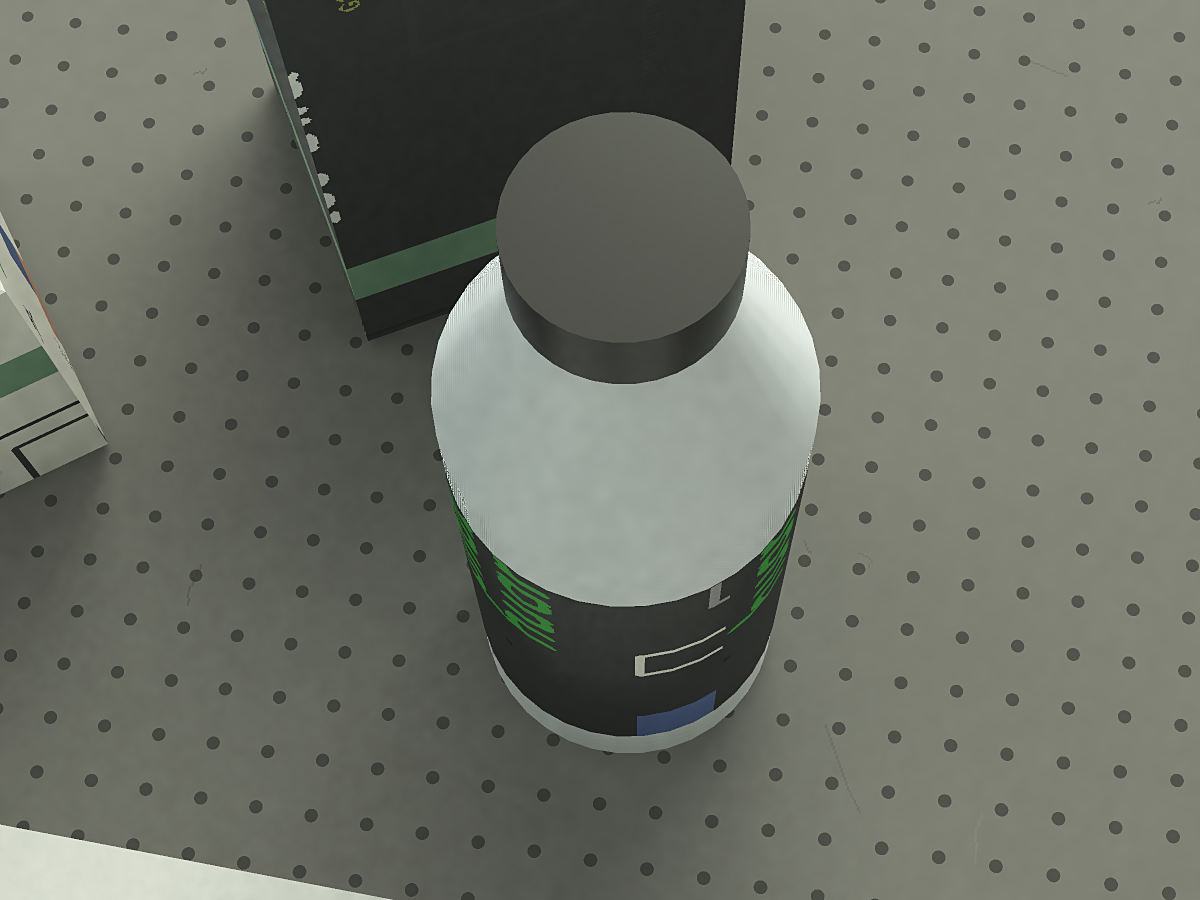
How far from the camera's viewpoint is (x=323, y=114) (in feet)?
1.14

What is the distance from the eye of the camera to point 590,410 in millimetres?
270

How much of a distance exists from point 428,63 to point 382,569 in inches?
4.43

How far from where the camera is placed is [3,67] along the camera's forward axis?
17.95 inches

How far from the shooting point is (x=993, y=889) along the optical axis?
0.39 metres

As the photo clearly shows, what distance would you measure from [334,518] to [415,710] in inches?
1.64

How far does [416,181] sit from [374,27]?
0.05 meters

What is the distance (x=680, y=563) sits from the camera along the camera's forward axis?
0.961ft

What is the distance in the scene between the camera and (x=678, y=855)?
397 mm

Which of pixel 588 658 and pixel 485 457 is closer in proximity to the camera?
pixel 485 457

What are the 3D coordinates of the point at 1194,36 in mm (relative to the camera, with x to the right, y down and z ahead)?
(125, -87, 454)

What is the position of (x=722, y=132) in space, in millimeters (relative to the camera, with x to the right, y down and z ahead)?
(23, -60, 405)

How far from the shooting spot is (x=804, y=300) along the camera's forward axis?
0.43 metres

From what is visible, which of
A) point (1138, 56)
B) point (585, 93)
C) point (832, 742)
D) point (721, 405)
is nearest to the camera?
point (721, 405)

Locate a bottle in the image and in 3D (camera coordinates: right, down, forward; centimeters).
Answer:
(626, 434), at (0.3, -0.2, 27.3)

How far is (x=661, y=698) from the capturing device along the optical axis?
0.36 m

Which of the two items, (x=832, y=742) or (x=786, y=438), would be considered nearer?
(x=786, y=438)

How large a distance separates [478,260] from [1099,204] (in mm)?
128
